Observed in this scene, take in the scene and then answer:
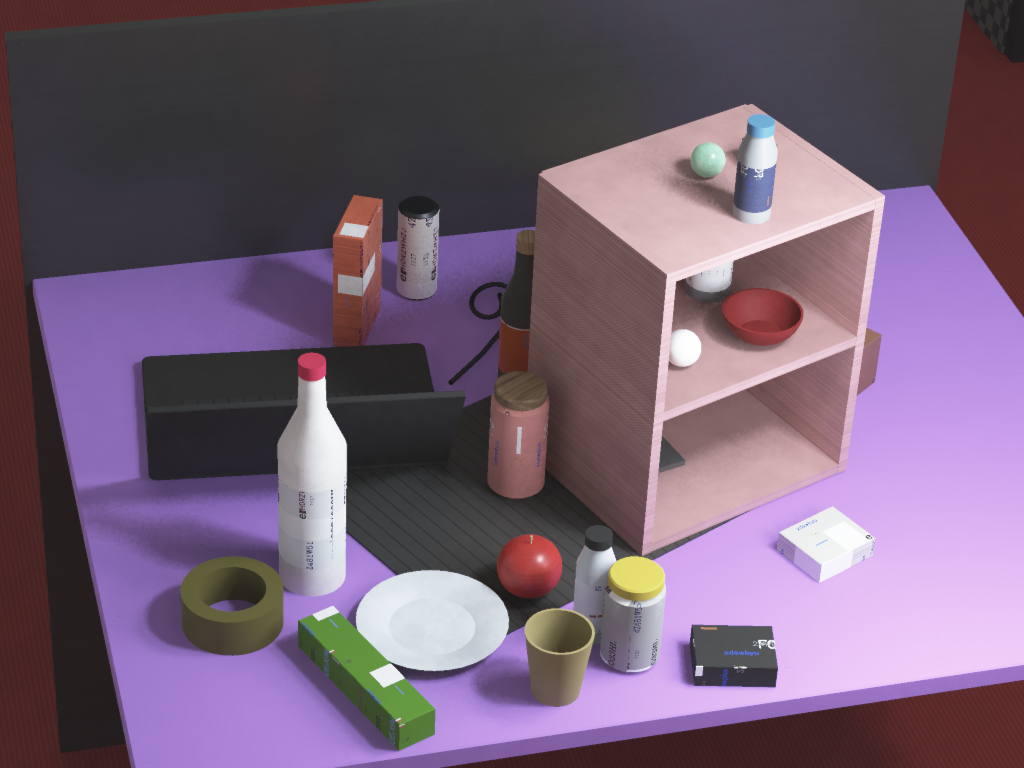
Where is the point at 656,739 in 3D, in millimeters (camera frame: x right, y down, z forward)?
(221, 543, 4156)

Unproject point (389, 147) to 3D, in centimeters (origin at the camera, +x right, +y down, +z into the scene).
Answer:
(-16.2, -31.3, 360.3)

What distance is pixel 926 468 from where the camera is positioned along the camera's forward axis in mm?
3329

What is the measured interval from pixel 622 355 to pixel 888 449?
0.464 m

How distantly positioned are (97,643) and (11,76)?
0.953 metres

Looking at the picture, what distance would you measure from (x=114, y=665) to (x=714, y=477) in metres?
0.763

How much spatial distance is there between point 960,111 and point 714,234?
2.872 metres

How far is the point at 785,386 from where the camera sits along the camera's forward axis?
334.3 cm

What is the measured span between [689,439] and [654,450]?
0.258m

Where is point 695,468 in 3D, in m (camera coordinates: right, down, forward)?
(0.221, 0.102, 3.283)

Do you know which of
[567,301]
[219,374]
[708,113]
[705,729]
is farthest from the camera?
[705,729]

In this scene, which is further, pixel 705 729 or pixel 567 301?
pixel 705 729

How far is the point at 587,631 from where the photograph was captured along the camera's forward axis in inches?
115.89

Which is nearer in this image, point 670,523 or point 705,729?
point 670,523

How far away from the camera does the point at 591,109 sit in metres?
3.649

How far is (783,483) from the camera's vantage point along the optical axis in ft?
10.717

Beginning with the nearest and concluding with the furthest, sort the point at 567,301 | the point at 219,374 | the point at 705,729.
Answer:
1. the point at 567,301
2. the point at 219,374
3. the point at 705,729

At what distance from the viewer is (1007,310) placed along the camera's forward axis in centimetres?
361.8

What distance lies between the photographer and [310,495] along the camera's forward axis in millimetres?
3002

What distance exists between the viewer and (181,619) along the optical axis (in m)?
3.035

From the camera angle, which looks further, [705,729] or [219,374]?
[705,729]

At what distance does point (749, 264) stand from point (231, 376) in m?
0.659

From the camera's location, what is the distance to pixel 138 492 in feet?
10.588
